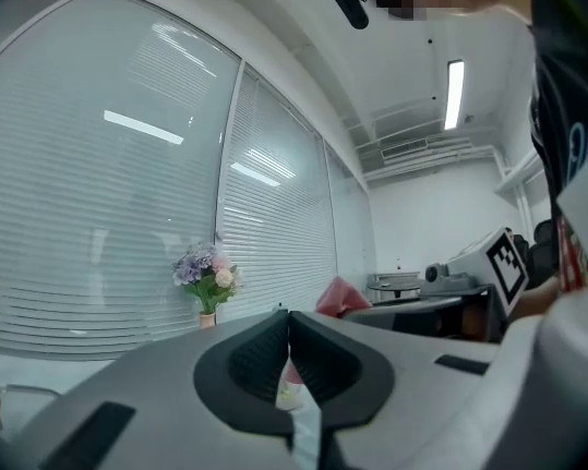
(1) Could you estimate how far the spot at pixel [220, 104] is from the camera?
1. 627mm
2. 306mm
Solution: 1.
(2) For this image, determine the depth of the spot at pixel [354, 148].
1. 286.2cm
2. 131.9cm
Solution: 1.
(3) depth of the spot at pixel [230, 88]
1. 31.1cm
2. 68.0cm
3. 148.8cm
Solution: 2.
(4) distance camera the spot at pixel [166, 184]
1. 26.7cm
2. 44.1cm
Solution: 2.
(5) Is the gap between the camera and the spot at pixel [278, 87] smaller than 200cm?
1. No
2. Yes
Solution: 2.
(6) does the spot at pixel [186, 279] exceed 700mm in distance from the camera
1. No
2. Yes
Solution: 1.
